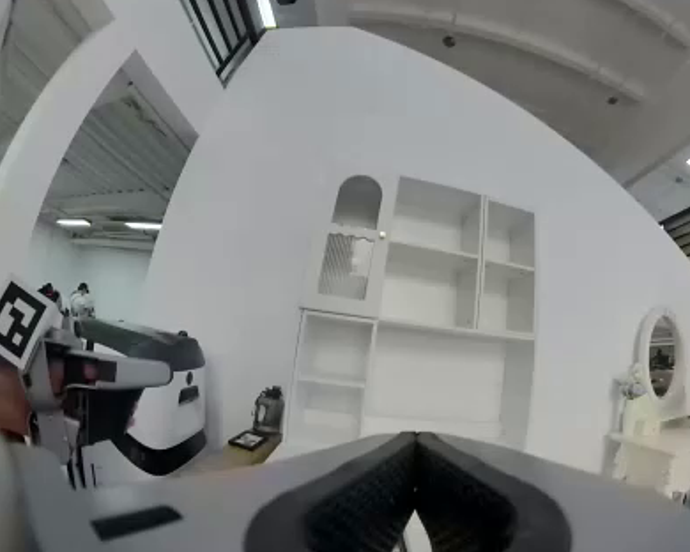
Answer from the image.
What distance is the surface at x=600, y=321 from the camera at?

In camera coordinates, the surface at x=600, y=321 has a depth of 1.08 meters.

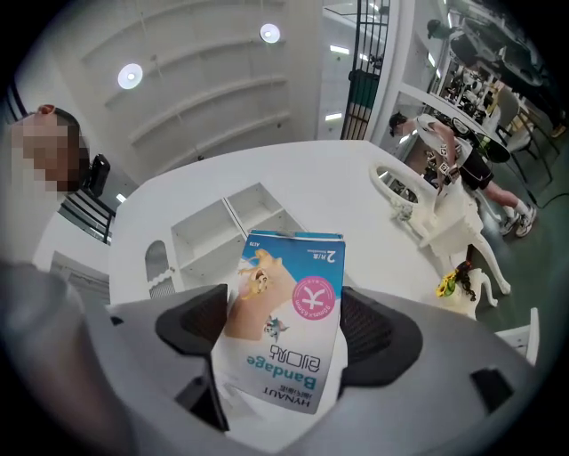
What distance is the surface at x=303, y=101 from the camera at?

In camera coordinates, the surface at x=303, y=101 has a depth of 3.67 meters.

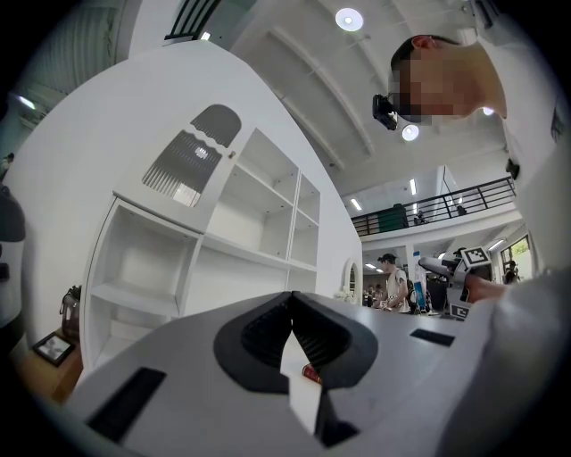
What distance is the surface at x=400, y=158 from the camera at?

In camera coordinates, the surface at x=400, y=158 has a depth of 3.84 meters.

